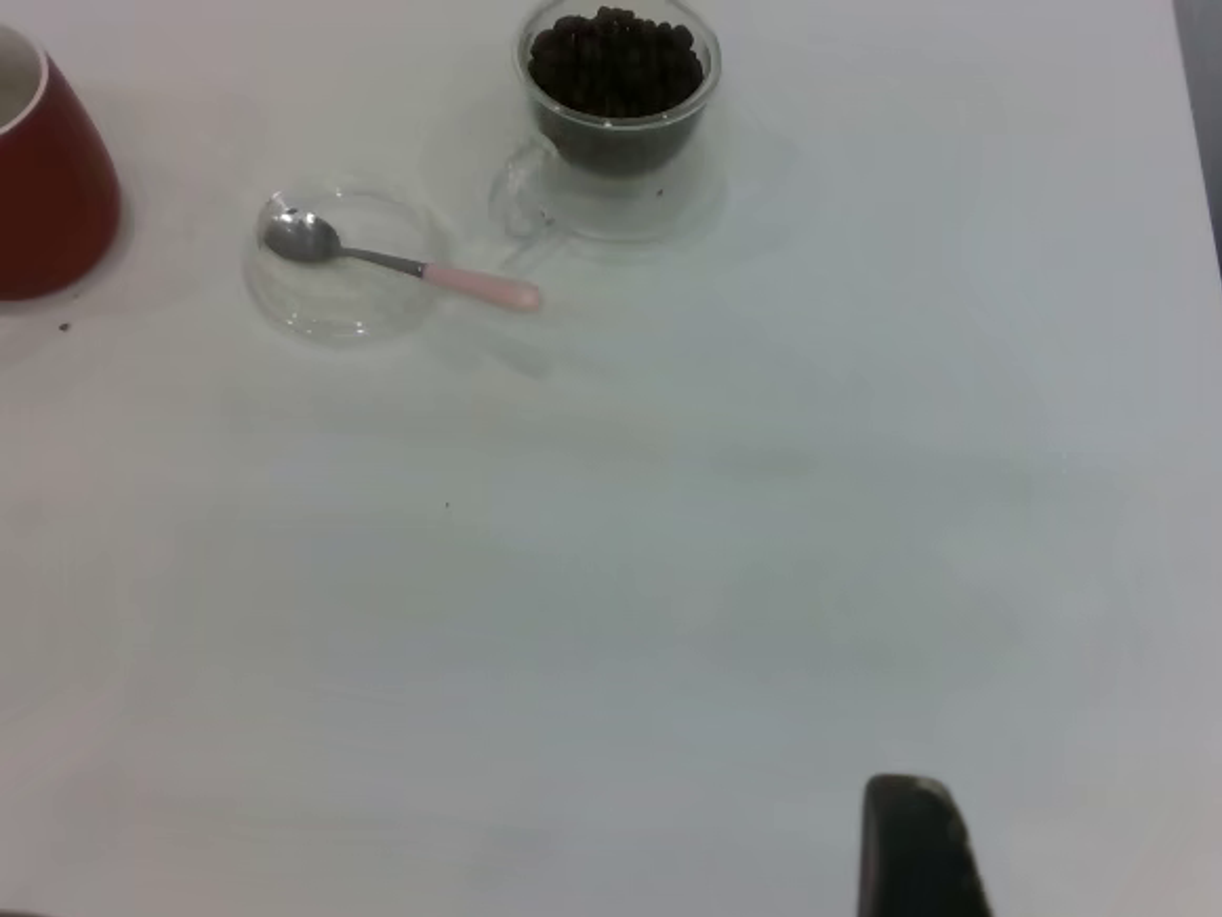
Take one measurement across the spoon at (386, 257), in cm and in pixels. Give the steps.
Real size ≈ 13.0 cm
Edge pixels: (265, 227), (538, 296)
Size in the image = √((538 − 265)² + (296 − 227)²) = 282 px
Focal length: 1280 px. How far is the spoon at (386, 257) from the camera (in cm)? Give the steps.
Depth = focal length × real size / size in the image = 1280 × 13.0 / 282 = 59.0 cm
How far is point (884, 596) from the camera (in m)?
0.512
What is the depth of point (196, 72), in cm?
62.7
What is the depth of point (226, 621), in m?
0.489
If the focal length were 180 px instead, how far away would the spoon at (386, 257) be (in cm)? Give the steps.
Depth = focal length × real size / size in the image = 180 × 13.0 / 282 = 8.3 cm
